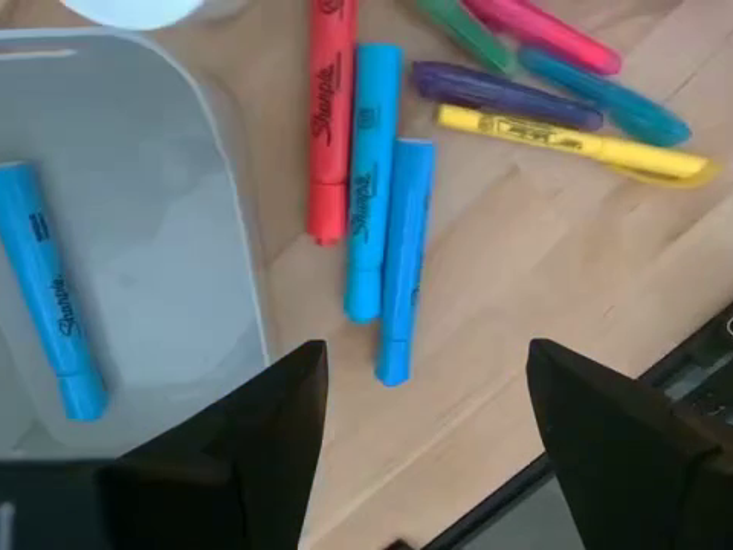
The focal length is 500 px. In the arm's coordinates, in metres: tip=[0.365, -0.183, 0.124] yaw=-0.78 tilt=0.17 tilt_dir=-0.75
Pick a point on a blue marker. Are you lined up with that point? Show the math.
Blue marker: at (8, 181)
Spot straight below the gripper: (368, 236)
Error right in the picture ≈ -0.139 m
Error up in the picture ≈ 0.028 m
Picture right, in the arm's axes = (cos(yaw), sin(yaw)) = (cos(-0.78), sin(-0.78)) = (0.711, -0.703)
Picture up, in the arm's axes = (-sin(yaw), cos(yaw)) = (0.703, 0.711)
Move = error right * picture right + error up * picture up = -0.139 * (0.711, -0.703) + 0.028 * (0.703, 0.711) = (-0.079, 0.118) m
Goal = tip + move = (0.365, -0.183) + (-0.079, 0.118) = (0.286, -0.065) m
Distance to move = sqrt((-0.079)^2 + 0.118^2) = 0.142 m
Lined up (within 0.02 m)? 0.142 >= 0.02, so no
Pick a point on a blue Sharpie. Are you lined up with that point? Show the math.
Blue Sharpie: at (416, 152)
Spot straight below the gripper: (368, 236)
Error right in the picture ≈ 0.021 m
Error up in the picture ≈ 0.036 m
Picture right, in the arm's axes = (cos(yaw), sin(yaw)) = (cos(-0.78), sin(-0.78)) = (0.711, -0.703)
Picture up, in the arm's axes = (-sin(yaw), cos(yaw)) = (0.703, 0.711)
Move = error right * picture right + error up * picture up = 0.021 * (0.711, -0.703) + 0.036 * (0.703, 0.711) = (0.040, 0.011) m
Goal = tip + move = (0.365, -0.183) + (0.040, 0.011) = (0.405, -0.172) m
Distance to move = sqrt(0.040^2 + 0.011^2) = 0.041 m
Lined up (within 0.02 m)? 0.041 >= 0.02, so no
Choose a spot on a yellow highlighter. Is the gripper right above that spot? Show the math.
Yellow highlighter: at (660, 167)
Spot straight below the gripper: (368, 236)
Error right in the picture ≈ 0.135 m
Error up in the picture ≈ 0.027 m
Picture right, in the arm's axes = (cos(yaw), sin(yaw)) = (cos(-0.78), sin(-0.78)) = (0.711, -0.703)
Picture up, in the arm's axes = (-sin(yaw), cos(yaw)) = (0.703, 0.711)
Move = error right * picture right + error up * picture up = 0.135 * (0.711, -0.703) + 0.027 * (0.703, 0.711) = (0.115, -0.076) m
Goal = tip + move = (0.365, -0.183) + (0.115, -0.076) = (0.480, -0.259) m
Distance to move = sqrt(0.115^2 + (-0.076)^2) = 0.138 m
Lined up (within 0.02 m)? 0.138 >= 0.02, so no
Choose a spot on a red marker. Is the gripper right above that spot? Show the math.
Red marker: at (327, 46)
Spot straight below the gripper: (368, 236)
Error right in the picture ≈ -0.014 m
Error up in the picture ≈ 0.075 m
Picture right, in the arm's axes = (cos(yaw), sin(yaw)) = (cos(-0.78), sin(-0.78)) = (0.711, -0.703)
Picture up, in the arm's axes = (-sin(yaw), cos(yaw)) = (0.703, 0.711)
Move = error right * picture right + error up * picture up = -0.014 * (0.711, -0.703) + 0.075 * (0.703, 0.711) = (0.043, 0.063) m
Goal = tip + move = (0.365, -0.183) + (0.043, 0.063) = (0.408, -0.120) m
Distance to move = sqrt(0.043^2 + 0.063^2) = 0.076 m
Lined up (within 0.02 m)? 0.076 >= 0.02, so no
